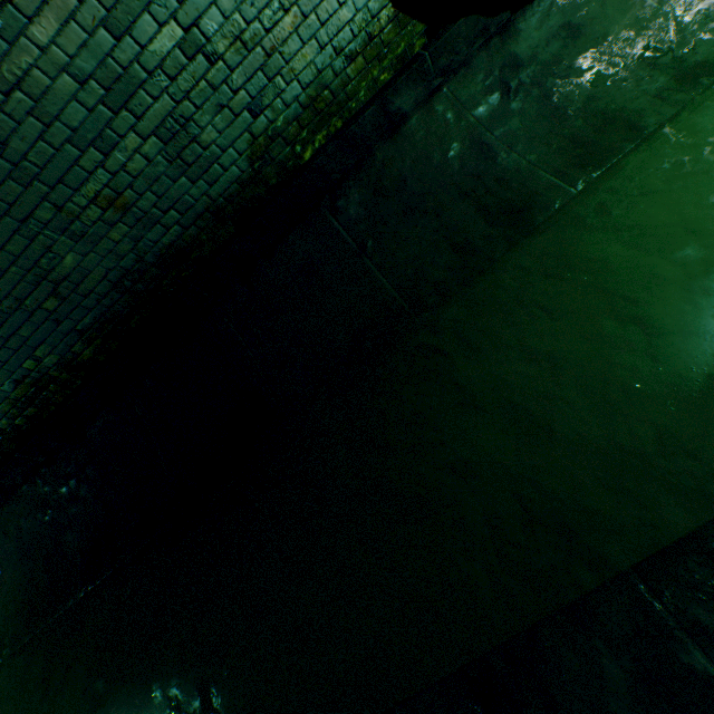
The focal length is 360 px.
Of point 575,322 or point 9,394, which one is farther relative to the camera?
point 9,394

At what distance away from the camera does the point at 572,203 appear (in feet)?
7.53

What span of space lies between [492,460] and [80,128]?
3.09 meters

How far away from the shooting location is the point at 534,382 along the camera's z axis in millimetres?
2062

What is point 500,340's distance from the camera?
2.25 meters

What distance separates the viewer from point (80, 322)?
116 inches

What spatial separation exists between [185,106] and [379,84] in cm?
140

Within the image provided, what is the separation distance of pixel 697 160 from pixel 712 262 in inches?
27.7

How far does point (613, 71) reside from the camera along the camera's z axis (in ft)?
7.80

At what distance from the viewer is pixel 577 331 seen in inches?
80.7

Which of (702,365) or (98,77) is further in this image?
(98,77)

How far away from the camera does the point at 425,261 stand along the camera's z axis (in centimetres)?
260

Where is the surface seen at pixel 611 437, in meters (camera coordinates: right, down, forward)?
(1.28, 0.41, 1.79)

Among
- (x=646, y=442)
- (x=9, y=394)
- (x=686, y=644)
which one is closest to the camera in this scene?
(x=686, y=644)

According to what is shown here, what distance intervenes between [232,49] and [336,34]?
692 millimetres

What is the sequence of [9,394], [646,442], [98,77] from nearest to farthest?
1. [646,442]
2. [98,77]
3. [9,394]

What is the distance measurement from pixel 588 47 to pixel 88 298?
4.10 meters

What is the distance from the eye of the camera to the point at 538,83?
2549 mm

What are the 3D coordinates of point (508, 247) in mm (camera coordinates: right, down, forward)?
(988, -718, 2334)

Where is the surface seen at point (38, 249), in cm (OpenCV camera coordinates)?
(-219, -74, 245)

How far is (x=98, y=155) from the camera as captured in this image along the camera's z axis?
225 centimetres

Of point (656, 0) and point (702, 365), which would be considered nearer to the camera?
point (702, 365)

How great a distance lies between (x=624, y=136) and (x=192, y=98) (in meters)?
2.71
